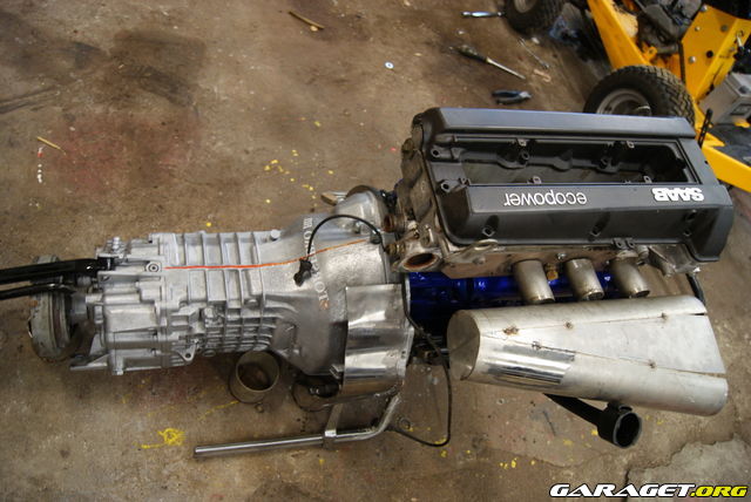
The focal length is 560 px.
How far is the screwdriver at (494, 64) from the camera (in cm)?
199.3
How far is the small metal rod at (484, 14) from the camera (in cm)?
240.6
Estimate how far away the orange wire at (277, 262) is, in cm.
103.2
